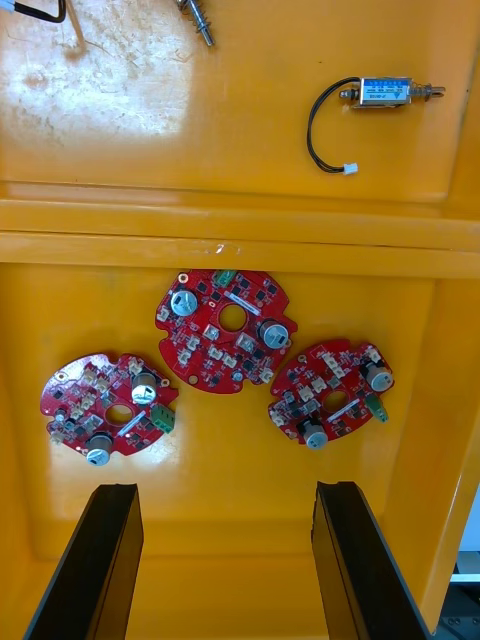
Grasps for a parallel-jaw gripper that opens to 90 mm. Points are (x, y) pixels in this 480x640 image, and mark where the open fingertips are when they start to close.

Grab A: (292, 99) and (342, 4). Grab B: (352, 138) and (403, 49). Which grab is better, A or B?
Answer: B

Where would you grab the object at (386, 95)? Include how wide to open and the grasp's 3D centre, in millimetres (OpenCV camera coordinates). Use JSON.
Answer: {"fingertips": [[369, 128], [375, 61]], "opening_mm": 35, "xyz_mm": [83, -126, 229]}

